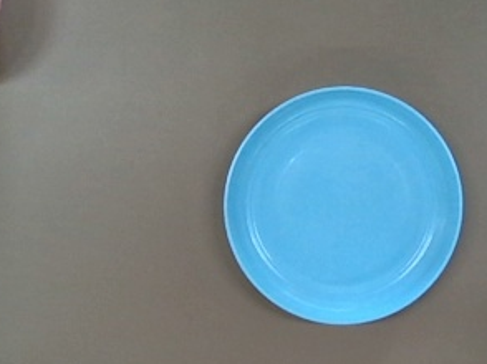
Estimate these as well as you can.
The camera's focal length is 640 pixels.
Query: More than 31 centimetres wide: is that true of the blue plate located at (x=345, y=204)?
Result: No
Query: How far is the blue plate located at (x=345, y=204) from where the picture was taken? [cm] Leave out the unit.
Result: 55.1
